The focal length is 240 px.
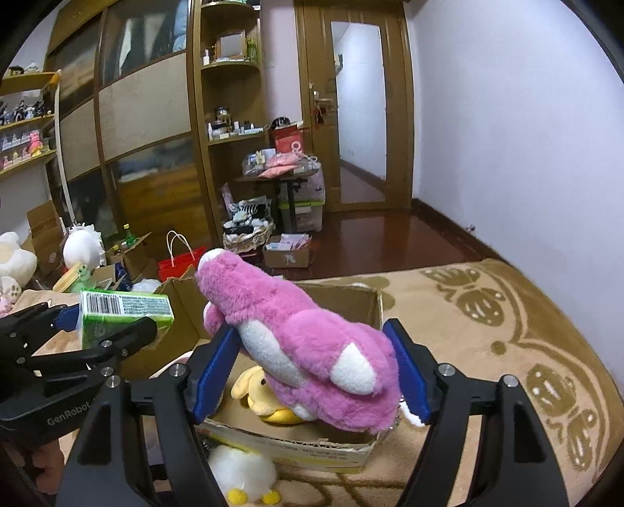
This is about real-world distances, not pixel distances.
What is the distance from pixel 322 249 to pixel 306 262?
26.4 centimetres

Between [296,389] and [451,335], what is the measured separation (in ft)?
0.820

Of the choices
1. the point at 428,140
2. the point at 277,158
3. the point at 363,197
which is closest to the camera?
the point at 277,158

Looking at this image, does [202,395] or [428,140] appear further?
[428,140]

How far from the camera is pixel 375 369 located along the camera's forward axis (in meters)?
0.078

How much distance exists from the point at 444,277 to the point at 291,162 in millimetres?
844

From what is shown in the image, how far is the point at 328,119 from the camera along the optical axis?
1505mm

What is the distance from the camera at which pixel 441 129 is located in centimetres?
131.4

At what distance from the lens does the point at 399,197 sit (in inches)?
74.26

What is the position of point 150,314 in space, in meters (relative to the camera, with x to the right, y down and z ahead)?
(-0.109, 0.038, 0.134)

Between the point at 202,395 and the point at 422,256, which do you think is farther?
the point at 422,256

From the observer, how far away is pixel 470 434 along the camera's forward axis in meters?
0.145

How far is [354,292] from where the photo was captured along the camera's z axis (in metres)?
0.209

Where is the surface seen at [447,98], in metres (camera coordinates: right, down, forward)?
(0.890, -1.052, 1.133)

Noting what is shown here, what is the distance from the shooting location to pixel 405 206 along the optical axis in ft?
6.316

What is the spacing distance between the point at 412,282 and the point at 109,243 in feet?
5.473

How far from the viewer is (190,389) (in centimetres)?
6.3
